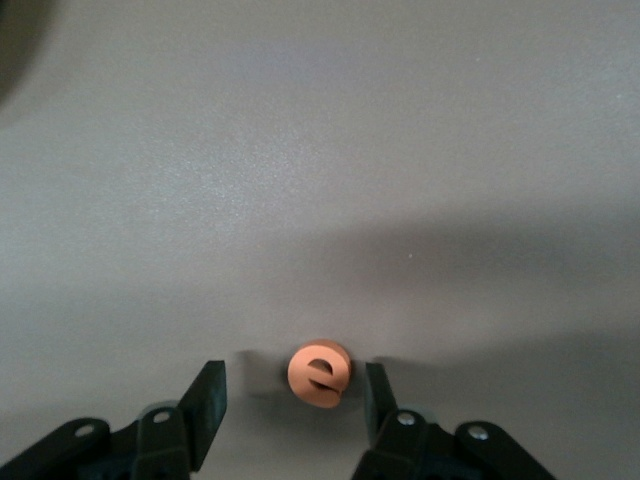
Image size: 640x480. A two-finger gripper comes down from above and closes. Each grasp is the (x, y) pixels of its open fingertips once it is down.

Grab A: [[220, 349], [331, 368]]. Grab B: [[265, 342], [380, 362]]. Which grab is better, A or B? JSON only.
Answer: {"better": "B", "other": "finger_hits_object"}

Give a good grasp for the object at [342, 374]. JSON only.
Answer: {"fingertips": [[268, 349], [373, 389]]}

